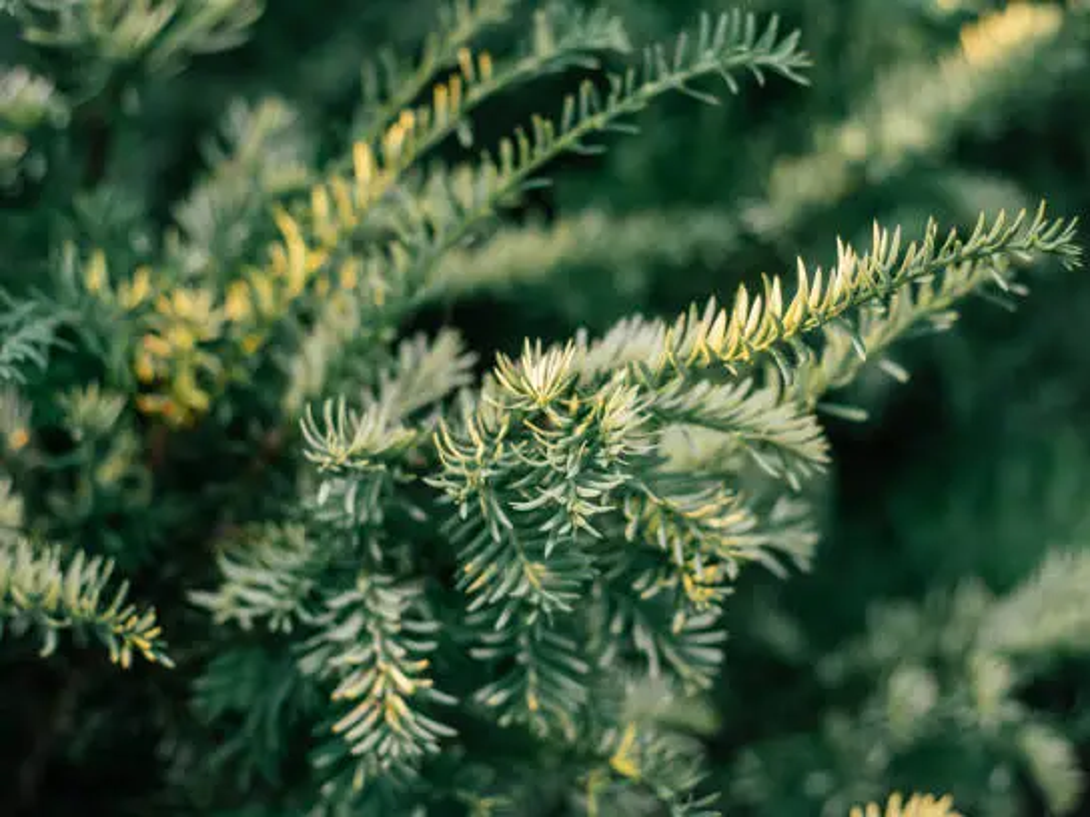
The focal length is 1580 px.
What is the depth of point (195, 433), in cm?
65.4
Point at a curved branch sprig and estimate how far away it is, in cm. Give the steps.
Location: (826, 297)
Endpoints: (598, 369), (1074, 221)
Apparent span = √((1074 − 598)² + (369 − 221)²) = 498 px
Physical span ≈ 16.0 cm
Distance = focal length × physical span / apparent span = 1580 × 16.0 / 498 = 50.8 cm
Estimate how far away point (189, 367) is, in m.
0.636
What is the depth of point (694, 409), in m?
0.542
